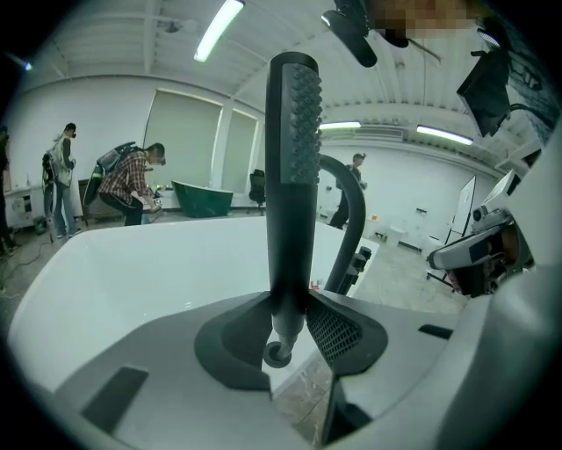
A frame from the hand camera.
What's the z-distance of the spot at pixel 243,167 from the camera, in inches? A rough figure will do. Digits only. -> 130
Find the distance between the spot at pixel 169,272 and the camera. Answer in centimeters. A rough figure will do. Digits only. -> 51
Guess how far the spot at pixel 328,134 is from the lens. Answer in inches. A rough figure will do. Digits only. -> 147
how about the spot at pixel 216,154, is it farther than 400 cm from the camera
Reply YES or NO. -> NO.
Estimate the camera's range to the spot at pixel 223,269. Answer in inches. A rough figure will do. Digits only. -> 29
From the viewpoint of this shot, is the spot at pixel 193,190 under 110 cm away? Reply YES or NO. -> NO.
